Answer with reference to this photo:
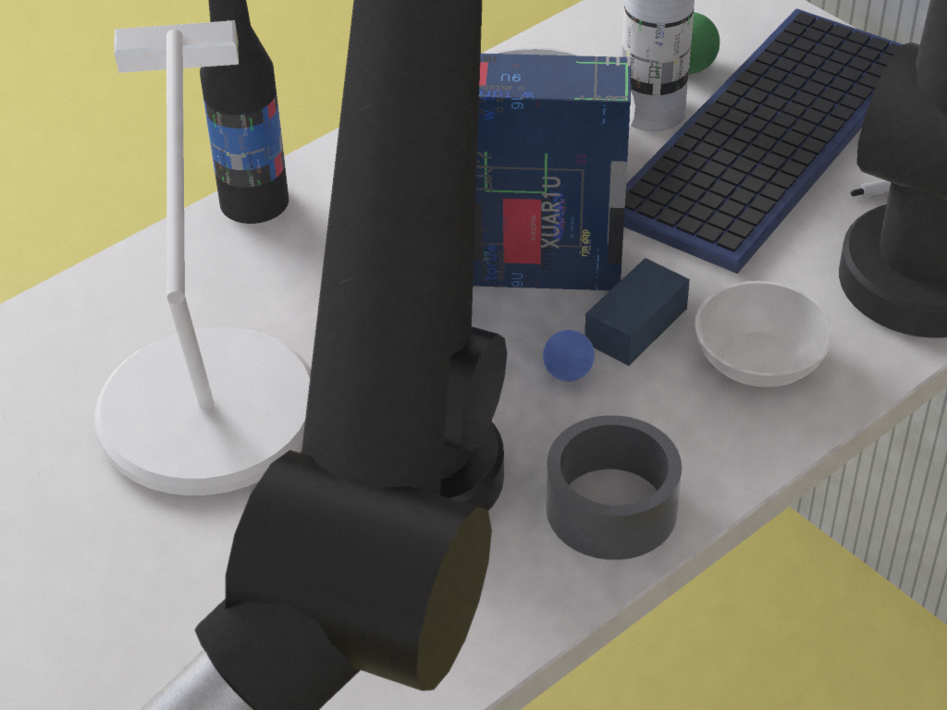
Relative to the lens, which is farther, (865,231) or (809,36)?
(809,36)

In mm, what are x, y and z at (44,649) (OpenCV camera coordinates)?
(-290, 199, 1197)

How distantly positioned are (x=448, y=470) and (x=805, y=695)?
3.086ft

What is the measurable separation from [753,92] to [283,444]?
0.579 m

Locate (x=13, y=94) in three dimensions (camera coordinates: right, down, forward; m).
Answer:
(-0.754, -0.427, 2.902)

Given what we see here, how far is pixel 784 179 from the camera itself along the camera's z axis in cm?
151.3

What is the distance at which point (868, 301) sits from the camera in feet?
4.590

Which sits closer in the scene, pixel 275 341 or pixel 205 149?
pixel 275 341

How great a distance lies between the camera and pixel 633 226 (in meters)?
1.489

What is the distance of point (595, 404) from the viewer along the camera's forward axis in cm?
135.2

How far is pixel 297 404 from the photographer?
4.371ft

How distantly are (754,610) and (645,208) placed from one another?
79.6 centimetres

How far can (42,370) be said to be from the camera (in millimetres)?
1389

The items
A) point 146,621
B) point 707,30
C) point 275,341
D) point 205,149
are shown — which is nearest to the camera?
point 146,621

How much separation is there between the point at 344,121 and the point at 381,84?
26 mm

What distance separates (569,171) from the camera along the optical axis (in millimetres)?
1358

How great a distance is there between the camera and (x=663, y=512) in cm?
122.8
